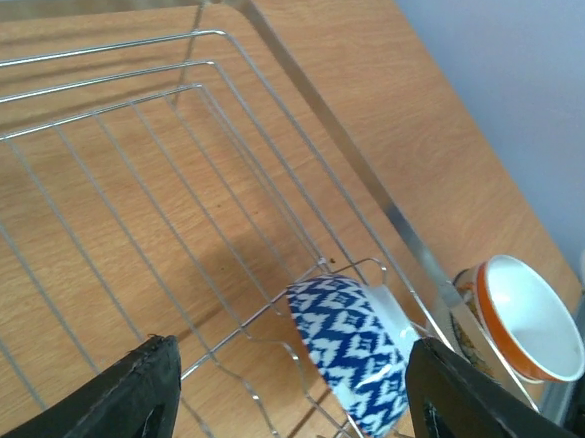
Which direction and how far sideways to align the fingertips with the orange-rimmed bowl @ (529, 318)?
9.3 inches right
How far in front of the tool tip does the orange-rimmed bowl @ (529, 318) sit along the approach axis, ignoring sideways offset?
Around 9.5 inches
